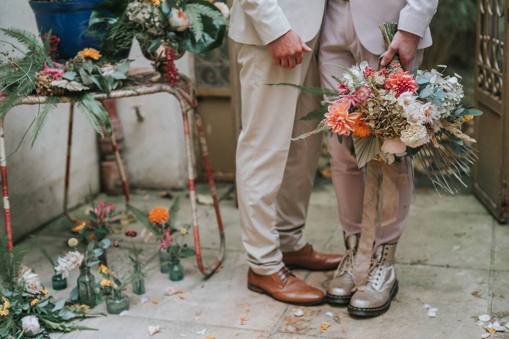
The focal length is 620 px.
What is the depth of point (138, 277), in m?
2.631
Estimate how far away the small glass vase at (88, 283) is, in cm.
251.0
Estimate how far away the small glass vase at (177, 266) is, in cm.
275.6
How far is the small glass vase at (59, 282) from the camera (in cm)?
266.6
